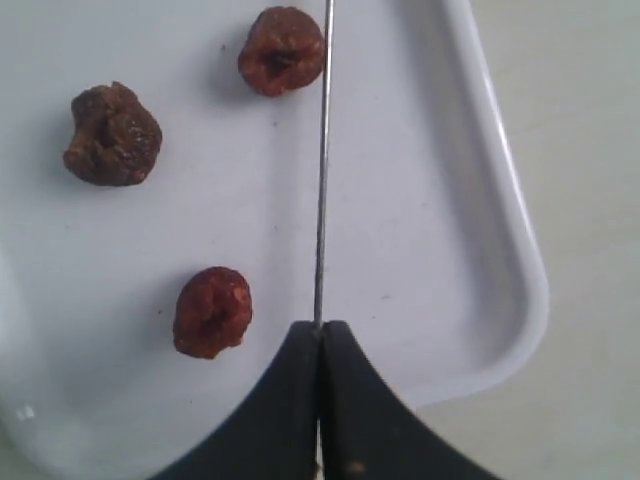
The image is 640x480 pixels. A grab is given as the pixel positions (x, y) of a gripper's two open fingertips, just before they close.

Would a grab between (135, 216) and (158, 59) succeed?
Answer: Yes

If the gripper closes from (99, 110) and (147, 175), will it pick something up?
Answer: No

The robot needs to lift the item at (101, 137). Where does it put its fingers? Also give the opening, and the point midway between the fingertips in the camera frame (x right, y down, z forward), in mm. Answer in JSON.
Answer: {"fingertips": [[63, 129], [201, 141]], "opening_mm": 47, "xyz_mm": [-60, -27, 161]}

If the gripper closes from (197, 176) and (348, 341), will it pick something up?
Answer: No

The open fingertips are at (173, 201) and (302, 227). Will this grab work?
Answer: No

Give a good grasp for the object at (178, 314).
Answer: [[170, 254], [274, 350]]

